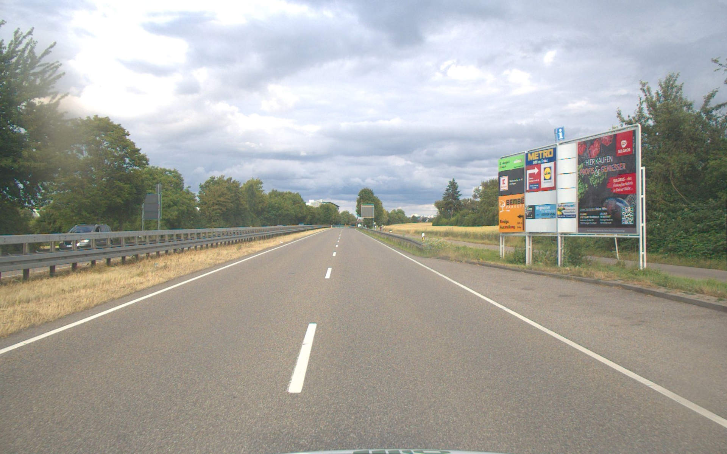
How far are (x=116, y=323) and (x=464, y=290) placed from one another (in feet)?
26.7

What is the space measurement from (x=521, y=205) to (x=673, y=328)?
13592 mm

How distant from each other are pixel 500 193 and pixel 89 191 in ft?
120

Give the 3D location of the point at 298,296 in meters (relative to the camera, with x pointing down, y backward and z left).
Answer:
(1.49, -13.00, 1.52)

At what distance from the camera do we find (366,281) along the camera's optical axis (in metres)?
16.8

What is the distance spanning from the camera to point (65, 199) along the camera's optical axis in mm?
47644

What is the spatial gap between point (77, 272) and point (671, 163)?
2381 centimetres

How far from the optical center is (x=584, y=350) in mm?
7658

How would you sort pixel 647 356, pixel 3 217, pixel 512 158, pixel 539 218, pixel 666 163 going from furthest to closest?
pixel 3 217
pixel 666 163
pixel 512 158
pixel 539 218
pixel 647 356

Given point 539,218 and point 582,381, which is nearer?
point 582,381

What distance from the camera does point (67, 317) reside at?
385 inches

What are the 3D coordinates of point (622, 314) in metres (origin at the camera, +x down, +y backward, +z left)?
(1.50, -10.59, -4.38)

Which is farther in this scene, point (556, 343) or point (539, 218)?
point (539, 218)

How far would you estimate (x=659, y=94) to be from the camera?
29874mm

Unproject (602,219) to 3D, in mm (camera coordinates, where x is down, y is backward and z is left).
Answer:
(-109, -17984, -6864)

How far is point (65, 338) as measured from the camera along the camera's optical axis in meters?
8.10

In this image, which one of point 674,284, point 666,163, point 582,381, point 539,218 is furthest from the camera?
point 666,163

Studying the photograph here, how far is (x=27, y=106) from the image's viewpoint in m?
35.0

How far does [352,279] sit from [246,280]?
296cm

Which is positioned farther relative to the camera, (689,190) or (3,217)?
(3,217)

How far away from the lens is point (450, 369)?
264 inches

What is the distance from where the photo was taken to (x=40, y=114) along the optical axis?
32.7m

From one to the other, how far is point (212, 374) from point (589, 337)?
525cm
